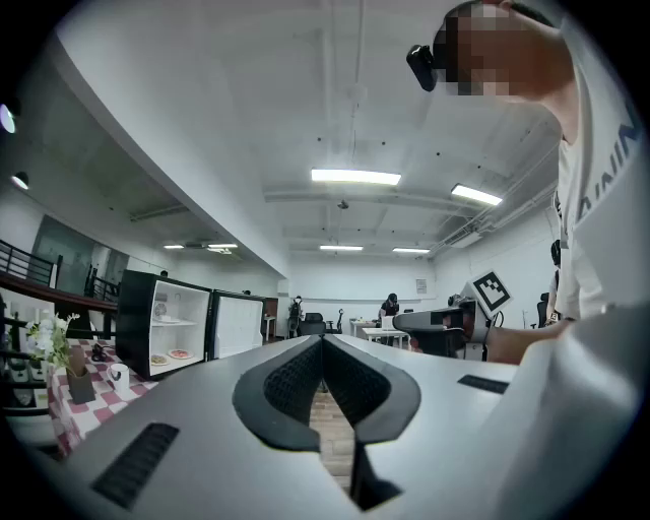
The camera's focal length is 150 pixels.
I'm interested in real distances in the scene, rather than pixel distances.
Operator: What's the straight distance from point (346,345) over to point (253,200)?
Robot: approx. 3.16 meters
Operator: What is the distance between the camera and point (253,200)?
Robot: approx. 2.70 meters
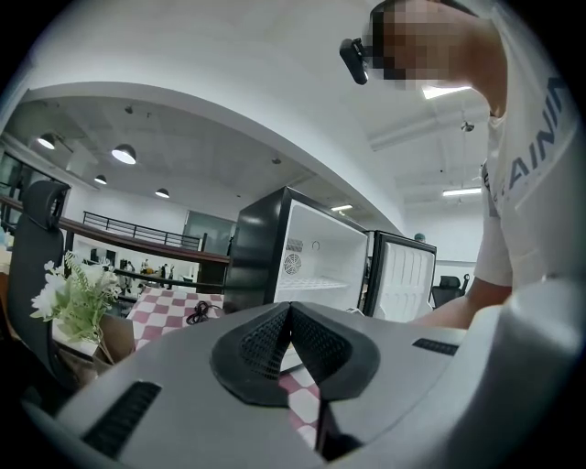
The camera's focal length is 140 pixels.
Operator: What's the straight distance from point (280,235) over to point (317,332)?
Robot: approx. 0.20 meters
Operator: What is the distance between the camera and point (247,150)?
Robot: approx. 2.51 meters
